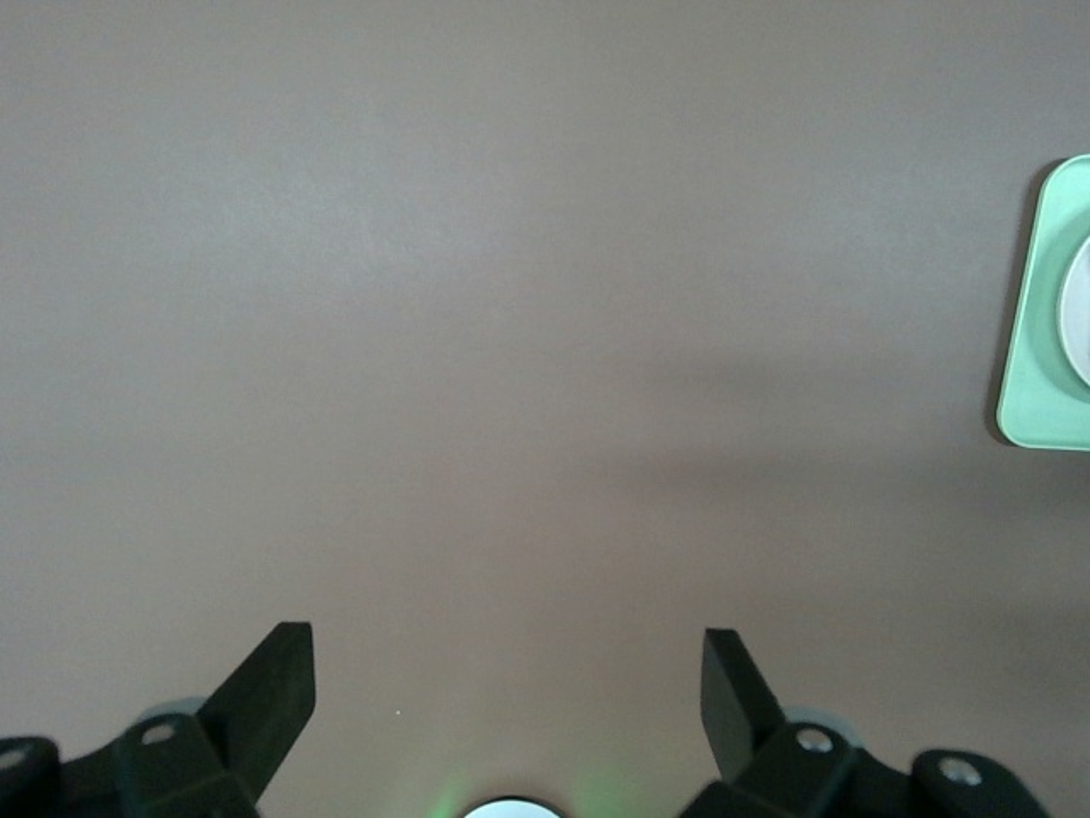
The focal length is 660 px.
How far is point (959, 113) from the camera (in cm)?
58.0
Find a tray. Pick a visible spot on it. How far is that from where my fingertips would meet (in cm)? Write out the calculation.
Where the fingertips would meet: at (508, 665), depth ≈ 16.4 cm
Tray: at (1043, 413), depth ≈ 62.6 cm
Forward = object depth - fingertip depth = 62.6 - 16.4 = 46.2 cm
Right of the fingertips ≈ 48.2 cm
Down from the fingertips ≈ -6.5 cm
Total distance = √(forward² + right² + down²) = √(46.2² + 48.2² + (-6.5)²) = 67.1 cm
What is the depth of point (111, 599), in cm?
67.1
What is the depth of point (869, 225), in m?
0.60
